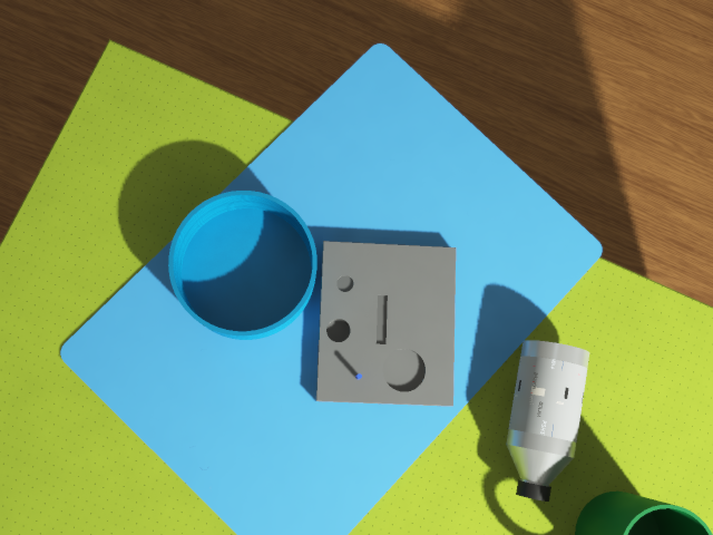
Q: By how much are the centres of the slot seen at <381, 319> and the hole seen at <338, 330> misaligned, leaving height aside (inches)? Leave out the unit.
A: 1.7
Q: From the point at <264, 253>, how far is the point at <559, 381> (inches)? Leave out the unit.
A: 11.8
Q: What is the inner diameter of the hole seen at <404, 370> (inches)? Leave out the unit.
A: 1.6
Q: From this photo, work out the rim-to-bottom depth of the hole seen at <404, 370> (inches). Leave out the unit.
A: 0.3
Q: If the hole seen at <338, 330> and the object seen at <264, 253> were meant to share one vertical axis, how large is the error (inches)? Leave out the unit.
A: 4.1
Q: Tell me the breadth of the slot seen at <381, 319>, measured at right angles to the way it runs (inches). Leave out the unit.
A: 0.4
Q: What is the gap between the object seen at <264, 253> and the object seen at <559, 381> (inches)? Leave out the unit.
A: 8.0
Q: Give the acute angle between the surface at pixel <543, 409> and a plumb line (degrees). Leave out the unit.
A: 69
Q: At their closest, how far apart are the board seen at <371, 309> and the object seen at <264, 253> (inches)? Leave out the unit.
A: 0.2
